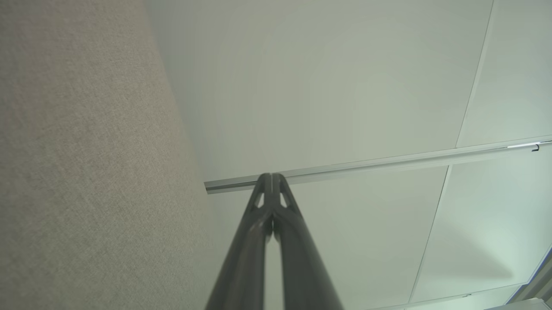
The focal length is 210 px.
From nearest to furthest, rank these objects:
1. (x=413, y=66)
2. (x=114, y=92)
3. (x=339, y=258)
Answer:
1. (x=114, y=92)
2. (x=413, y=66)
3. (x=339, y=258)

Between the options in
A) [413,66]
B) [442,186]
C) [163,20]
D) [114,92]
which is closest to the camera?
[114,92]

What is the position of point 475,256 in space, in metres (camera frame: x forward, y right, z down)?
(1.043, 1.041, 0.481)

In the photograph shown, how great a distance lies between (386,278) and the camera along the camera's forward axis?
112.3 cm

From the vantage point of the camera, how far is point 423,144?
0.823m

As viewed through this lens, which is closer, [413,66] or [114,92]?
[114,92]

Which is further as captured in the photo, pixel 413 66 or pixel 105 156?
pixel 413 66

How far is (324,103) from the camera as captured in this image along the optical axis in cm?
71.4

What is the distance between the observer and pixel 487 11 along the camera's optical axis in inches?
24.61

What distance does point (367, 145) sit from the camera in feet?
2.634

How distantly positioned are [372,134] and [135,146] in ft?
2.500

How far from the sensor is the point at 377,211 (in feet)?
3.152

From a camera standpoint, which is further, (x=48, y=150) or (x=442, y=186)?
(x=442, y=186)

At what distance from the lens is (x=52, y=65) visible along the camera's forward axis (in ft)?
0.495

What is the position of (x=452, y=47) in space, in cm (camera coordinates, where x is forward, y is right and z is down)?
(66.8, 58.7, -39.3)

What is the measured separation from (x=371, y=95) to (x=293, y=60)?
294 millimetres

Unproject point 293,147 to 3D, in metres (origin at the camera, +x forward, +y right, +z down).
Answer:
(0.778, 0.065, -0.062)

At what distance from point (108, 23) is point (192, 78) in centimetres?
43.2

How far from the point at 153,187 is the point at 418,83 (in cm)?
84.8

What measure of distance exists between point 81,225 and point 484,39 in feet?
3.621

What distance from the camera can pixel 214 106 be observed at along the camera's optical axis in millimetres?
684

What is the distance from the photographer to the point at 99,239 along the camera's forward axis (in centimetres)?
17.1

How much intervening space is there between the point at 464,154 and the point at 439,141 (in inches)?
5.80
